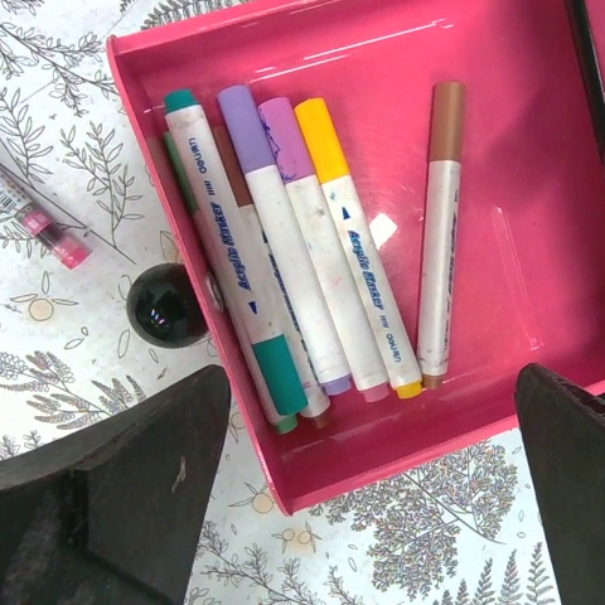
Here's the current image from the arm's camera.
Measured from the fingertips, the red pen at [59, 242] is 6.0 inches away.
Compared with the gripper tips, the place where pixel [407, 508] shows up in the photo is lower.
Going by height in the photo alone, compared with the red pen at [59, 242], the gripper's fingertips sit lower.
